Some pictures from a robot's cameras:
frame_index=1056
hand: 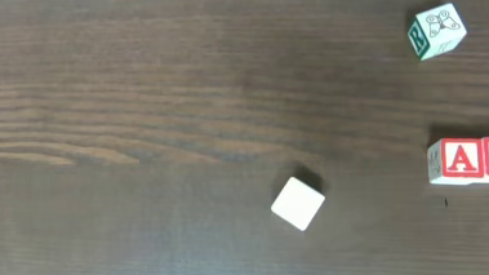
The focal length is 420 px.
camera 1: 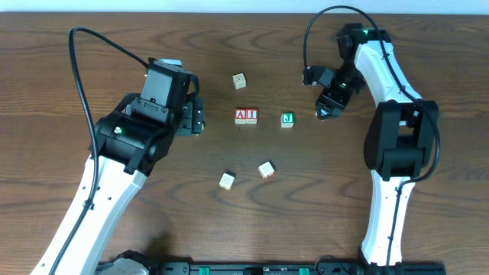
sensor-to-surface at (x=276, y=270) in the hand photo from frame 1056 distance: 0.335 meters
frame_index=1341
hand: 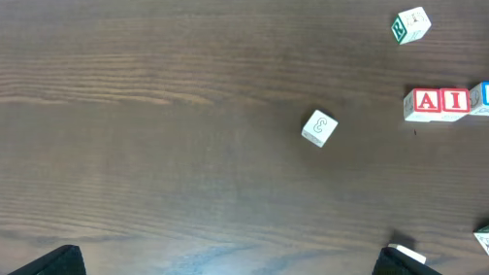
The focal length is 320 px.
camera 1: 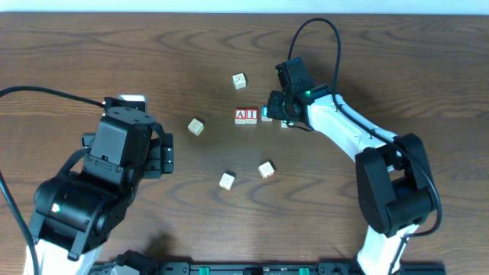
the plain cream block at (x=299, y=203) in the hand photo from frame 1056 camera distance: 0.318 meters
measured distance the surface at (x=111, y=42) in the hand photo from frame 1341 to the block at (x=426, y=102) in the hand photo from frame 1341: 0.438 meters
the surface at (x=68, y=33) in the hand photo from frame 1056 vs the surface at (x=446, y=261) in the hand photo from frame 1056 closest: the surface at (x=446, y=261) in the hand photo from frame 1056
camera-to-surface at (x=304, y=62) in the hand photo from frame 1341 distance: 0.439 meters
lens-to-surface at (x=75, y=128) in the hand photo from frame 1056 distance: 0.381 meters
